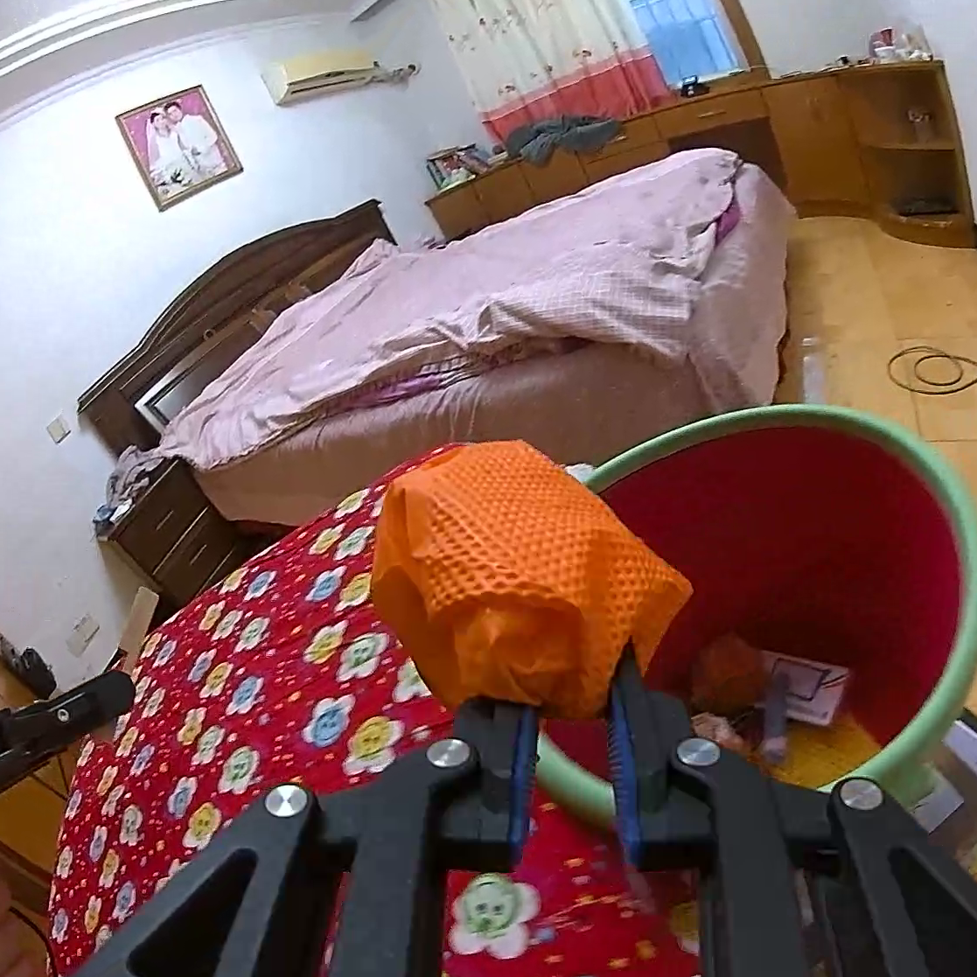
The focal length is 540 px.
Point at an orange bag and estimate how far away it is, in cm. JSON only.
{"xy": [513, 588], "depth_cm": 9.4}
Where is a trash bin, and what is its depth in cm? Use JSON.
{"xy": [819, 533], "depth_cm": 32.1}
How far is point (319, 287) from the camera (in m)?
2.40
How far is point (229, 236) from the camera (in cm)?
202.8
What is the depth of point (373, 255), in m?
2.57
